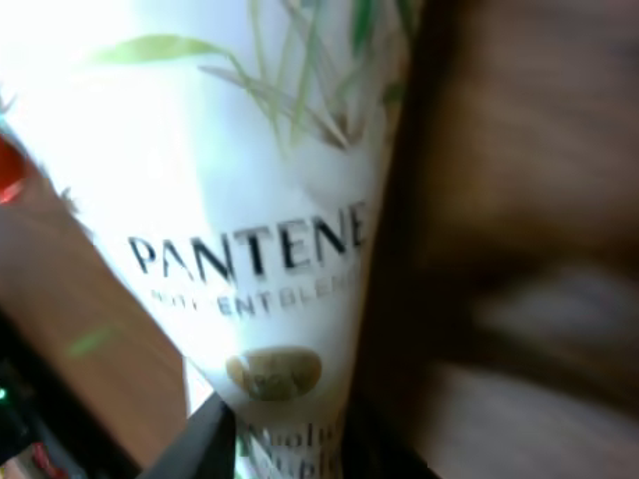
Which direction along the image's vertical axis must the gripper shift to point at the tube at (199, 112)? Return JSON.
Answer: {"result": "up"}
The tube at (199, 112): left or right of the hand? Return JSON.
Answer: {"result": "left"}
